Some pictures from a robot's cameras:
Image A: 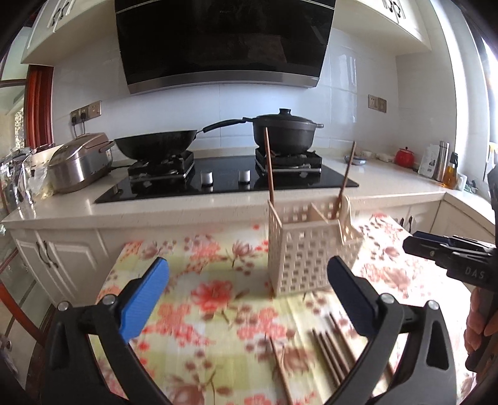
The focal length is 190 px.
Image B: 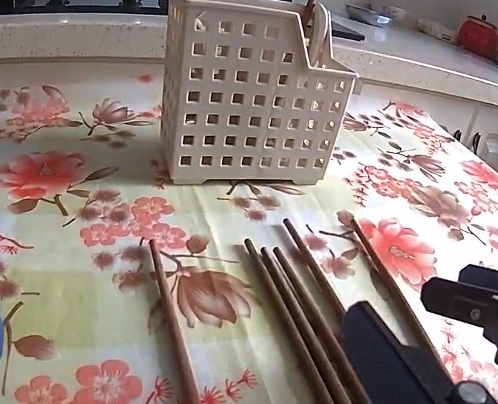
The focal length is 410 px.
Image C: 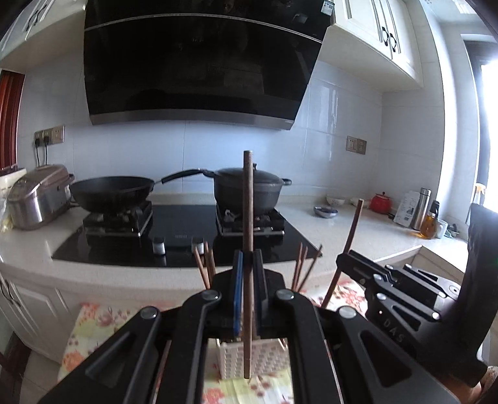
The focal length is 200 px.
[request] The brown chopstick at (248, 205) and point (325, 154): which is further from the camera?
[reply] point (325, 154)
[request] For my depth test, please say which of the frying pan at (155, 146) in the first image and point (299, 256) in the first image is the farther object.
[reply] the frying pan at (155, 146) in the first image
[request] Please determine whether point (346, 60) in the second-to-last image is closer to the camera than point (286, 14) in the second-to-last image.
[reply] no
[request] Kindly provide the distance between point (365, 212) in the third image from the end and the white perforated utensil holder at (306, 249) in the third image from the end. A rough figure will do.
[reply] approx. 14 inches
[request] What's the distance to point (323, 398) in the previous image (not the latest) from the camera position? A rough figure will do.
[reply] approx. 8 inches
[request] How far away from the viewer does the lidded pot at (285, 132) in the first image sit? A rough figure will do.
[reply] approx. 23 inches
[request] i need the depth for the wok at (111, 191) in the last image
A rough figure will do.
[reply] approx. 17 inches
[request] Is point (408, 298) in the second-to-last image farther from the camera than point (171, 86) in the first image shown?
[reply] no
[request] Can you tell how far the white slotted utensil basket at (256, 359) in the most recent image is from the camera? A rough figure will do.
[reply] approx. 9 inches
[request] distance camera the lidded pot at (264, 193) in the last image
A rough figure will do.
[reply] approx. 24 inches
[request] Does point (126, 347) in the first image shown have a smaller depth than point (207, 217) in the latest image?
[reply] yes
